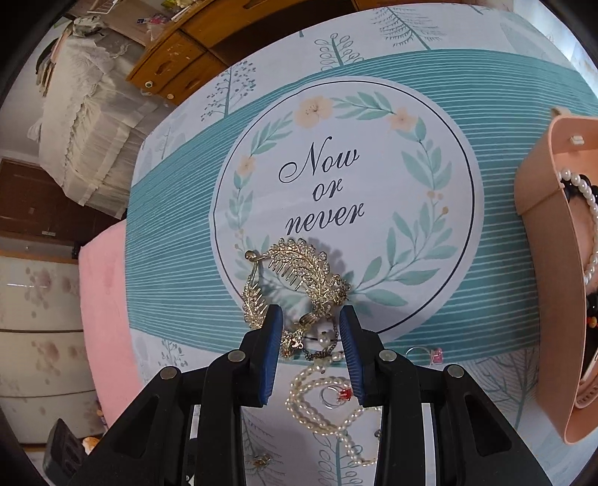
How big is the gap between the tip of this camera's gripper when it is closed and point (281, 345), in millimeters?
29

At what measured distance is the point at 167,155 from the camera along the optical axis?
0.809ft

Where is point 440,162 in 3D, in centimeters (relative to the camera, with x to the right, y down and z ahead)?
(7.9, -5.7, 11.3)

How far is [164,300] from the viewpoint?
0.22m

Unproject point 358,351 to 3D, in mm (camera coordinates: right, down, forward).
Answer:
(20, 37, 84)

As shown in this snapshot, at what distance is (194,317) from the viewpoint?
0.19 metres

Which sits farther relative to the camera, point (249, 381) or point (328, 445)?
point (328, 445)

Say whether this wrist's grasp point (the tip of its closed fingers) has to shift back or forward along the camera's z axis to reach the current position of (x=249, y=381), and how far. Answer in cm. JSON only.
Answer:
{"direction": "back", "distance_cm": 6.2}

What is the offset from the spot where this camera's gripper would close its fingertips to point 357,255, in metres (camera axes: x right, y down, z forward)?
(0.027, -0.038, 0.003)

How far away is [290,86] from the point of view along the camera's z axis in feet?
0.54

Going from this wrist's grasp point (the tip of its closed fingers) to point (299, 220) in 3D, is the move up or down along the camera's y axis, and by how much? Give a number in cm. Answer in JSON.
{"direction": "up", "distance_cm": 6.1}

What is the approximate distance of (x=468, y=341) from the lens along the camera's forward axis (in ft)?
0.33

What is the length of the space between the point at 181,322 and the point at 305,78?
26.2 centimetres

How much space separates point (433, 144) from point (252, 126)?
0.15 meters

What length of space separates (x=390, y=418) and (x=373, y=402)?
0.68 inches

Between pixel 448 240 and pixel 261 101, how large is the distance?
0.20 meters

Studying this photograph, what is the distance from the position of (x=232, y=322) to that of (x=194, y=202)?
0.12 m

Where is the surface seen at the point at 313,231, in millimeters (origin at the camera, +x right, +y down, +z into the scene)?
(3, -17, 145)

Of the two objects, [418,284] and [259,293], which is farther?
[259,293]

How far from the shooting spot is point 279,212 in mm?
158

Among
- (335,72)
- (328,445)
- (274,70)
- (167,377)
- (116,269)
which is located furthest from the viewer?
(116,269)

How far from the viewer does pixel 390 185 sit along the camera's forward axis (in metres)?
0.13

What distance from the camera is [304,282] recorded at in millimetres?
142

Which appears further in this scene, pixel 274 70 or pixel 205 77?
pixel 205 77

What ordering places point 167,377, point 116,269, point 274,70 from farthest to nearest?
point 116,269 → point 274,70 → point 167,377

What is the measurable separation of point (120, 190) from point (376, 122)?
1774mm

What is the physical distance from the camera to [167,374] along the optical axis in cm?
6.2
